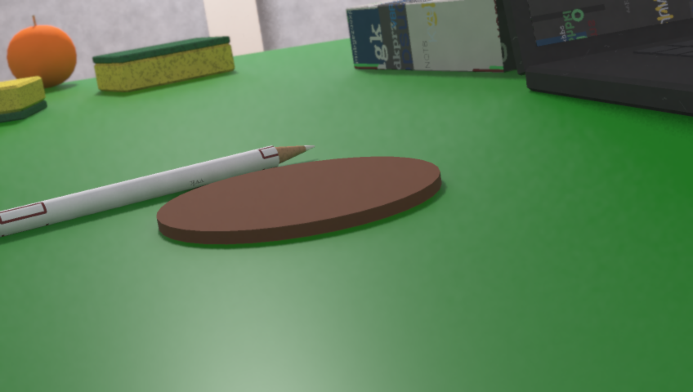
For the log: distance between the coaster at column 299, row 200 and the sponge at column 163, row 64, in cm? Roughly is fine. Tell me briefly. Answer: About 53 cm apart.
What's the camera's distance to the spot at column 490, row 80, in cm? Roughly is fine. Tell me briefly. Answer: Roughly 56 cm.
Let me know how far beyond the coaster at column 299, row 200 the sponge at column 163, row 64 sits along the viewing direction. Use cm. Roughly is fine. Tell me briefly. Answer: Something like 50 cm.
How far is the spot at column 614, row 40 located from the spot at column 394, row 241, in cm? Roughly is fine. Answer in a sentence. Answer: That's roughly 28 cm.
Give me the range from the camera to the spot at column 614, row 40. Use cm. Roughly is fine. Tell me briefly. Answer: Around 51 cm.
